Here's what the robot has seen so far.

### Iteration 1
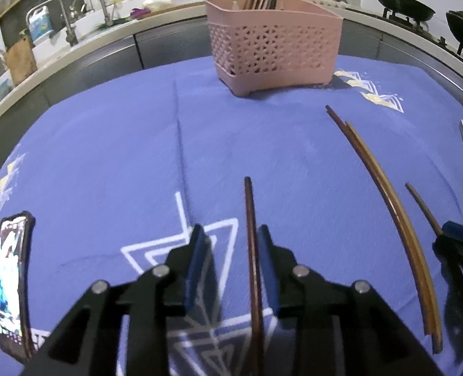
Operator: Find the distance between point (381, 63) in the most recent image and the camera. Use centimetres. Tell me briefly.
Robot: 34.5cm from the camera.

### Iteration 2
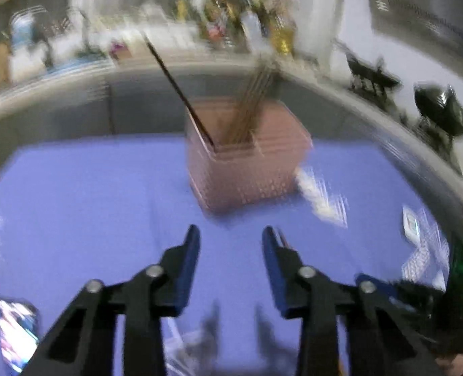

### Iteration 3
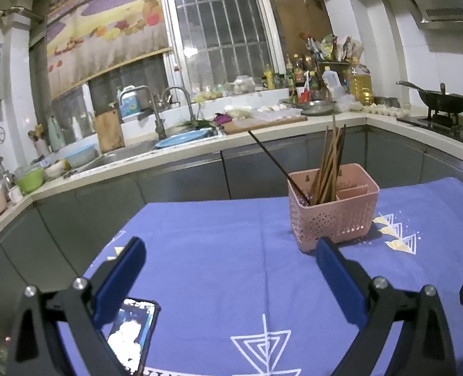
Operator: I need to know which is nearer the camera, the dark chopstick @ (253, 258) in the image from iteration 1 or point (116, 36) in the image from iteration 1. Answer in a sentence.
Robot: The dark chopstick @ (253, 258) in the image from iteration 1 is the nearer one.
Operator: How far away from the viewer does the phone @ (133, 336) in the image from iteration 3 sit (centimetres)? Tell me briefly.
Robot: Roughly 23.3cm.
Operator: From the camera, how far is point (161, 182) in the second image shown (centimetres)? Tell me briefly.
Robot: 31.4cm from the camera.
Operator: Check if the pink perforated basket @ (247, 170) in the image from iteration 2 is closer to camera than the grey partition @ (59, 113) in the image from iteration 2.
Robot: Yes
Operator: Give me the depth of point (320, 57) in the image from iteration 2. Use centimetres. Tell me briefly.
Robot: Somewhere near 104.7cm.
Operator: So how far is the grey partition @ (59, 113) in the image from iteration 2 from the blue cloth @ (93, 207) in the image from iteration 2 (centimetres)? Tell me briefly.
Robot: Best guess: 49.4cm.
